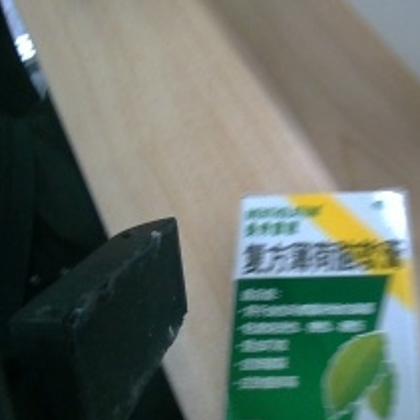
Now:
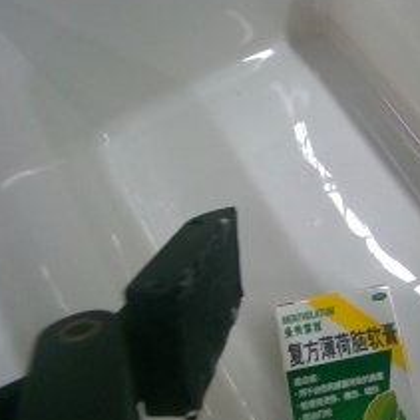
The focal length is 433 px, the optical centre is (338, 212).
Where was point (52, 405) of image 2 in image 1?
on the gripper
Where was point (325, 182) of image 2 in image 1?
out of view
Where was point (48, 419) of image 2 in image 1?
on the gripper
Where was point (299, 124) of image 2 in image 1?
out of view
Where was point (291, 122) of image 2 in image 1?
out of view
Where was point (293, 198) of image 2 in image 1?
out of view
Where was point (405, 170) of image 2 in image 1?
out of view
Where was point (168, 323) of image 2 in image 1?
on the gripper
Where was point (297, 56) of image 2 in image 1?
out of view
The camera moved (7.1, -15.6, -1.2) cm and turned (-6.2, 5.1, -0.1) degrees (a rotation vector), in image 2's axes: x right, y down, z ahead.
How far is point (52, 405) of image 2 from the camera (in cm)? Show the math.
Same point in image 1: it moves with the camera, so can't triangulate
Depth by eye ≈ 5.1 cm
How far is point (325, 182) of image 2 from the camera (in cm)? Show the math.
Same point in image 1: out of view, so can't triangulate
Depth by eye ≈ 23.4 cm
